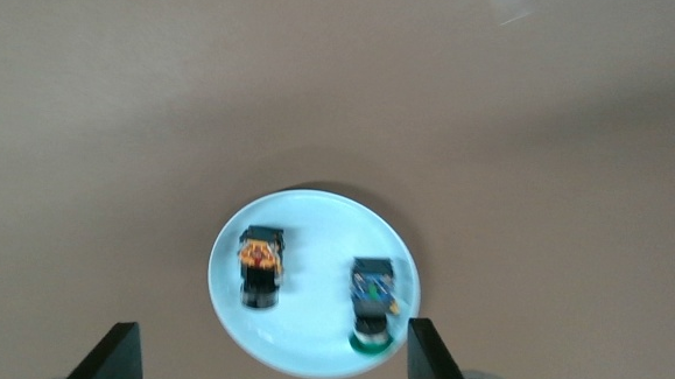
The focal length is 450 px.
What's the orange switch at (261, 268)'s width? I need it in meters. Maybe 0.037 m.
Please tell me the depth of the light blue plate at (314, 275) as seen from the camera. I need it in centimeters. About 41.7 cm.
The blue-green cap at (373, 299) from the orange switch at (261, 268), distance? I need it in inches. Close to 3.9 in.
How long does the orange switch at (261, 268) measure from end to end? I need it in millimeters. close to 72 mm
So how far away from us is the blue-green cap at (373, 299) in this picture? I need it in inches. Somewhere near 15.1 in.
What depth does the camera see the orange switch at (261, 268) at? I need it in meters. The depth is 0.390 m.
